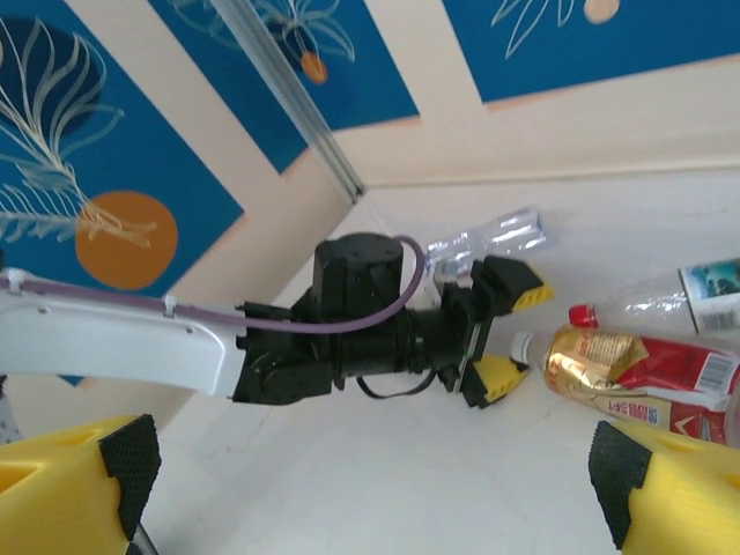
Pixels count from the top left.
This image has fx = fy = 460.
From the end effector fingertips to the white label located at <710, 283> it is 399 mm.
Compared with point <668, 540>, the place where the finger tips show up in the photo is higher.
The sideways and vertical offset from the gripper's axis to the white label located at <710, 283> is 280 mm to the right and 100 mm down.
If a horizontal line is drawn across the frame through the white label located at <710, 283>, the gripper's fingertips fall below it.
